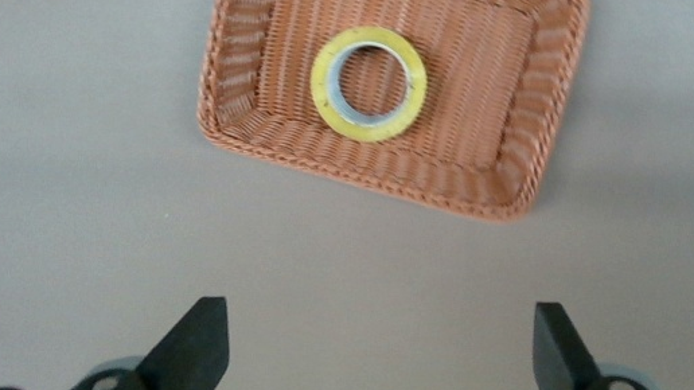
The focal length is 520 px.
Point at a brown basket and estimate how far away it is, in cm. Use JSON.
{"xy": [495, 23], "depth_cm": 54.1}
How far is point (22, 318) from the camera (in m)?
0.630
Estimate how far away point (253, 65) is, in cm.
55.3
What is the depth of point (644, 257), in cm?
57.7
